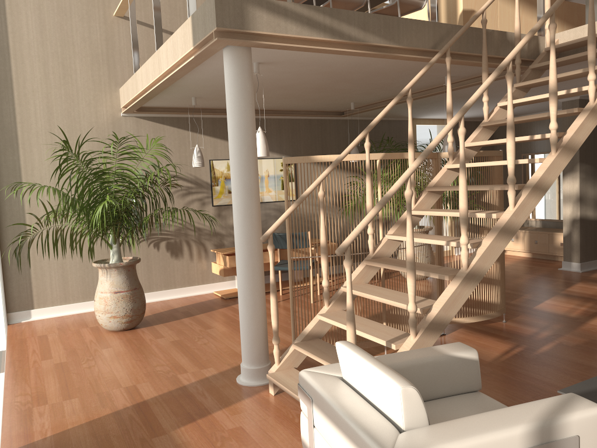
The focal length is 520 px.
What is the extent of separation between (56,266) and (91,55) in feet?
8.41

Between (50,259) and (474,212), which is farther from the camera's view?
(50,259)

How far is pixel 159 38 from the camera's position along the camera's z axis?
4.73m

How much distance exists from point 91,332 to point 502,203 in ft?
14.1

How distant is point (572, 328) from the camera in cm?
468

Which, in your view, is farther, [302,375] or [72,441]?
[72,441]

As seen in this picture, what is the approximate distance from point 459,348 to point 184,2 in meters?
5.88

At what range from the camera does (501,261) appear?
15.9ft

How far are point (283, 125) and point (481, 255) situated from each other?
15.9ft

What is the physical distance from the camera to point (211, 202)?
7.03 meters

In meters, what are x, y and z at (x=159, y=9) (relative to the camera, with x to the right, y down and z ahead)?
(-1.27, -1.96, 4.72)

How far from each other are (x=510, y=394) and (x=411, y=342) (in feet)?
3.23

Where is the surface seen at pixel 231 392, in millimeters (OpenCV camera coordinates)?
(-474, 1184, 3638)

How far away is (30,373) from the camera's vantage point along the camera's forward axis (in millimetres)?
4244

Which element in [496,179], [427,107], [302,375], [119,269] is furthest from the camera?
[427,107]

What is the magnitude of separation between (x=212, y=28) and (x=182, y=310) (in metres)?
3.67

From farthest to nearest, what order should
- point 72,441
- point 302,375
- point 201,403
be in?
point 201,403 > point 72,441 > point 302,375

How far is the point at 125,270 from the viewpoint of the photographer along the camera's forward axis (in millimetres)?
5288

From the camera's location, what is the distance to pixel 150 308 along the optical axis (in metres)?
6.33

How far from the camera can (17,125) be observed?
5881 mm

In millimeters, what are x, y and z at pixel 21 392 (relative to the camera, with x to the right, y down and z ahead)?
(-2058, 1249, 3839)

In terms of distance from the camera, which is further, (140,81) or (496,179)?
(140,81)

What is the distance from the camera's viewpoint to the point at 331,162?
7.92 metres
